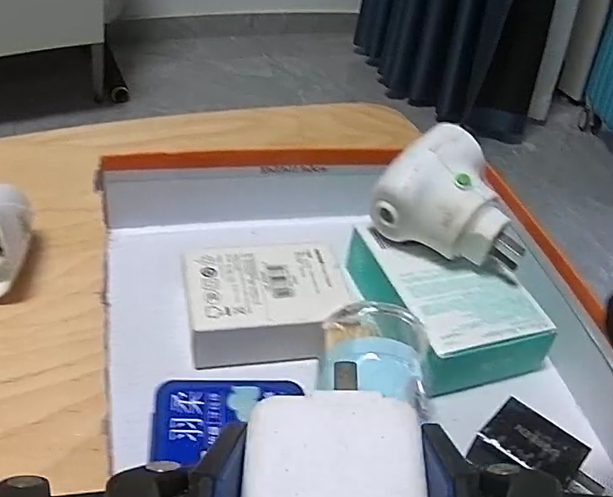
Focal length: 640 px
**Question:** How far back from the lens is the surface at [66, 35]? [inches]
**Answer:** 43.6 inches

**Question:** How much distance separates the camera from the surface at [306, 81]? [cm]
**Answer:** 153.4 centimetres

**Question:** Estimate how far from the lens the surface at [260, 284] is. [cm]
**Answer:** 29.5 centimetres

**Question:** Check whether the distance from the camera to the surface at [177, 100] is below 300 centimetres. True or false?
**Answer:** true

